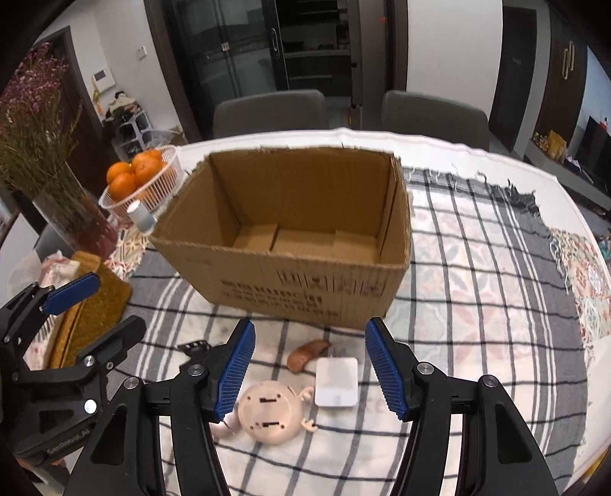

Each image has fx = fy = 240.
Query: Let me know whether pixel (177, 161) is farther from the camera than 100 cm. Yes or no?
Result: no
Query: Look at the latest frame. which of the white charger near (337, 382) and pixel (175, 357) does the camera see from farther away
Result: That would be pixel (175, 357).
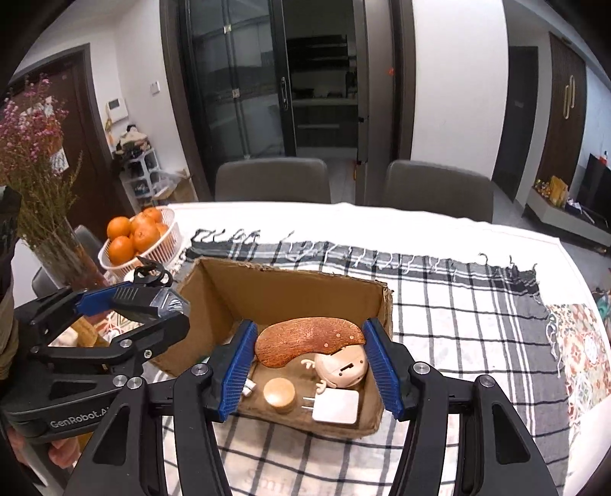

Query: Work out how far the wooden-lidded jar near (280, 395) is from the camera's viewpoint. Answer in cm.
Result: Somewhere near 25 cm.
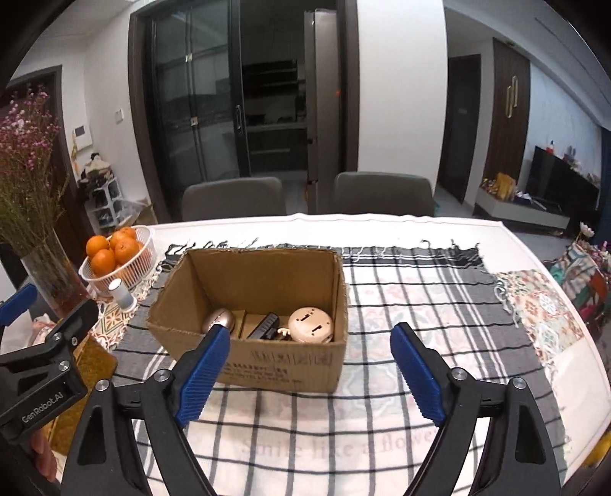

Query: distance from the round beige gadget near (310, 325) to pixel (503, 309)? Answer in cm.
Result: Looks like 44 cm.
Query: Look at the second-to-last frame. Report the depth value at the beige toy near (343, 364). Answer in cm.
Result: Maybe 27 cm.
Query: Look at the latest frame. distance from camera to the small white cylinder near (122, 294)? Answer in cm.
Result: Around 40 cm.
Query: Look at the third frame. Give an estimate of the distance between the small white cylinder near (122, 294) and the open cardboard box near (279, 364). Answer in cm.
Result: My estimate is 41 cm.
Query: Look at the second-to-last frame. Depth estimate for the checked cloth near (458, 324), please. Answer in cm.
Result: It's about 34 cm away.
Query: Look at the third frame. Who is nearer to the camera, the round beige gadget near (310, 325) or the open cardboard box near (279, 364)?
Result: The open cardboard box is in front.
